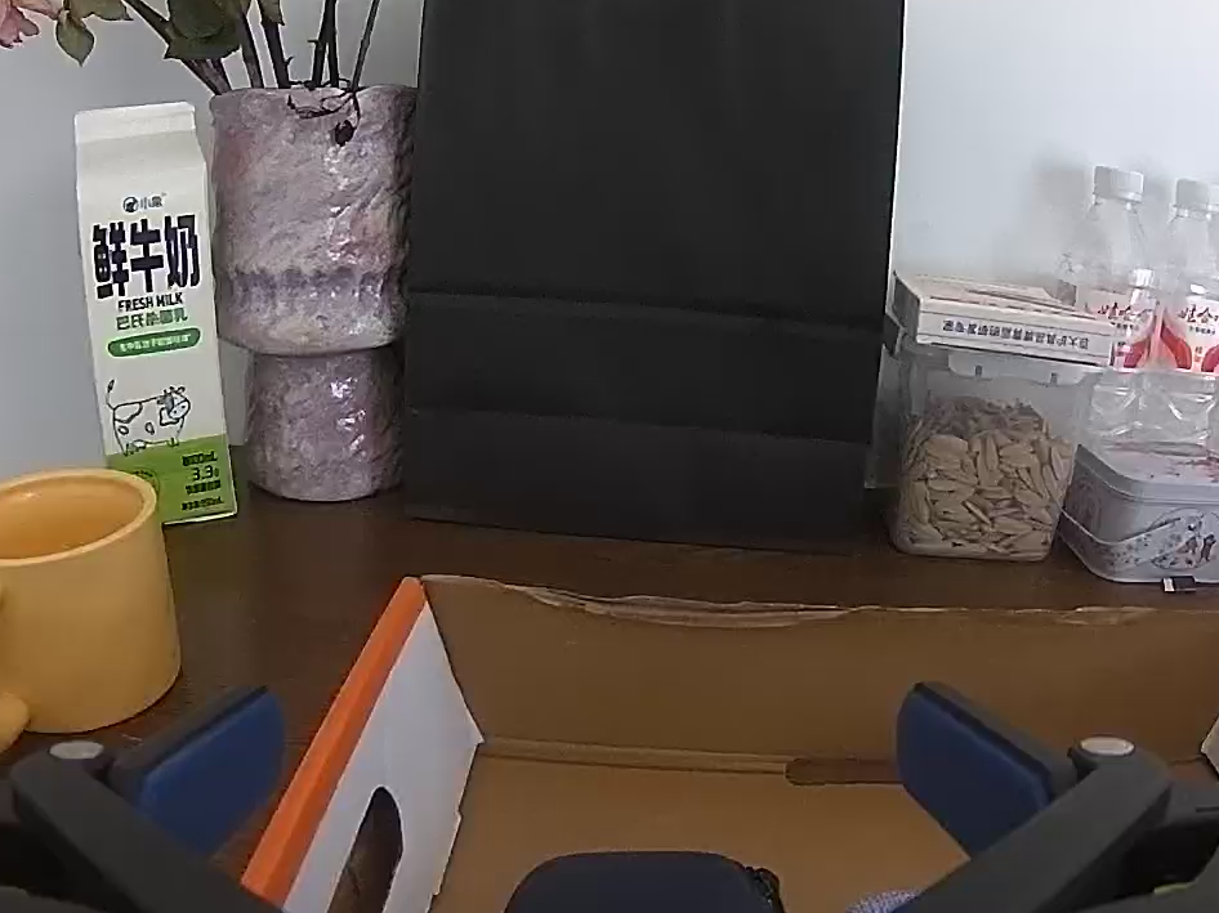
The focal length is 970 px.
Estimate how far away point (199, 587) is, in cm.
45.2
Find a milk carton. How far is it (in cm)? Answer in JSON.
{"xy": [155, 317], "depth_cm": 47.4}
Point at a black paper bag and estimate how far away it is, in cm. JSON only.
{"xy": [657, 227], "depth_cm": 48.5}
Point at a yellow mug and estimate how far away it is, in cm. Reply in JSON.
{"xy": [52, 607], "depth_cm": 30.6}
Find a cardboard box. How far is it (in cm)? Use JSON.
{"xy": [857, 626], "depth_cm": 31.1}
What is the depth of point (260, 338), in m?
0.510
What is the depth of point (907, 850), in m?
0.290
